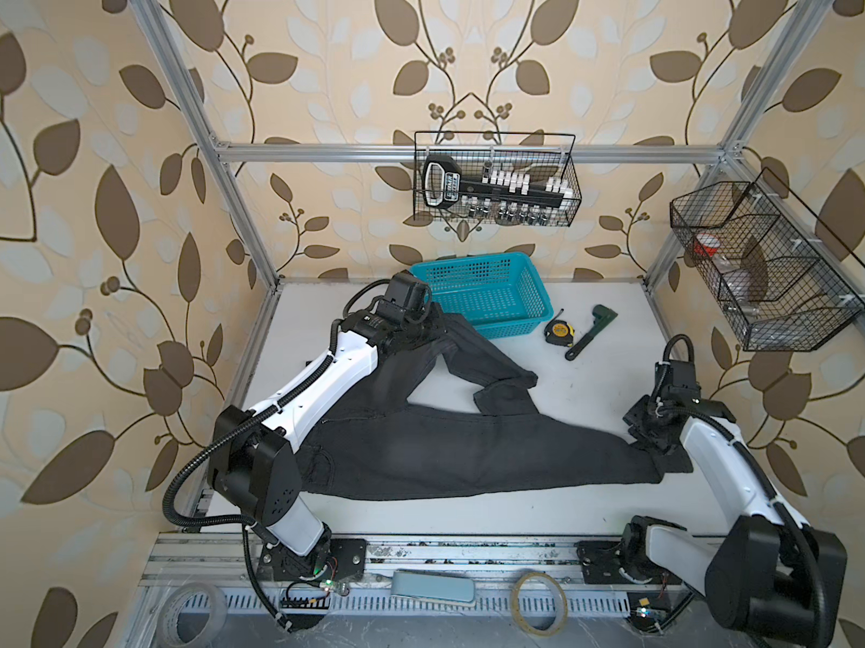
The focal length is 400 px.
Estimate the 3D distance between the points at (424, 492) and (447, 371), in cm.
25.4
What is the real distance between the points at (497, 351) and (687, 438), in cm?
38.3
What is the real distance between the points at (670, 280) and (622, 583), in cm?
85.3
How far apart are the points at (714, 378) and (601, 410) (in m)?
0.283
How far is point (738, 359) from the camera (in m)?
0.926
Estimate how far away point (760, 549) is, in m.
0.401
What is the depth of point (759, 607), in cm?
40.8
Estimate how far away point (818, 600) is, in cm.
36.5
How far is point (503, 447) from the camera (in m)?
0.888
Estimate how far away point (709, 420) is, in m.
0.550
